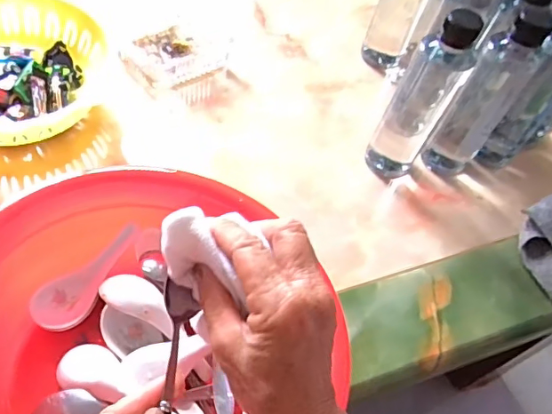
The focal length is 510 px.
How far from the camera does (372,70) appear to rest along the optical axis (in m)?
0.754

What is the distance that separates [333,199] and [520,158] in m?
0.249

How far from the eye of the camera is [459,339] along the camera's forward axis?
50.2cm

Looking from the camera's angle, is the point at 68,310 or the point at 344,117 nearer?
the point at 68,310

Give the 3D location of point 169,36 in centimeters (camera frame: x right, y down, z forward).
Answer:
(-15.0, -22.2, 70.8)

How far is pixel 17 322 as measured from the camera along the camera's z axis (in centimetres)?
38.9

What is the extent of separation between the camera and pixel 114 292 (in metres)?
0.412

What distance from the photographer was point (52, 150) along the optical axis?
1.841 ft

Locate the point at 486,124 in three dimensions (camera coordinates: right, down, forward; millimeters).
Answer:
(221, -82, 633)

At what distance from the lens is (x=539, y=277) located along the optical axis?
0.572m

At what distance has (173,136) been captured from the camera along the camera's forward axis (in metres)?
0.640

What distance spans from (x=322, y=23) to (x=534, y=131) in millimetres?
326

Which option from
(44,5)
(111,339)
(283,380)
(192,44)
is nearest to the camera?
(283,380)

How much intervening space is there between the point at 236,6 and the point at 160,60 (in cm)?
18.7

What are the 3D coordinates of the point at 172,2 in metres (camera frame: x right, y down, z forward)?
(-0.160, -0.290, 0.777)

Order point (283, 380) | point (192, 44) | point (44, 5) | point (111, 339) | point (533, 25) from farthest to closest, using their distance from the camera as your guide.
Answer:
point (192, 44) > point (44, 5) > point (533, 25) > point (111, 339) > point (283, 380)

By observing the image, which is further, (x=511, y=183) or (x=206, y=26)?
(x=206, y=26)

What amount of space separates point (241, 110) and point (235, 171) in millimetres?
90

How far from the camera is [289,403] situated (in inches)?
9.73

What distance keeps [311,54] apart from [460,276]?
370 millimetres

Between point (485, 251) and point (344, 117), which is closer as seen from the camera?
point (485, 251)

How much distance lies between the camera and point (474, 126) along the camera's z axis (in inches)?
24.97

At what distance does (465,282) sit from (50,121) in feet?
1.505
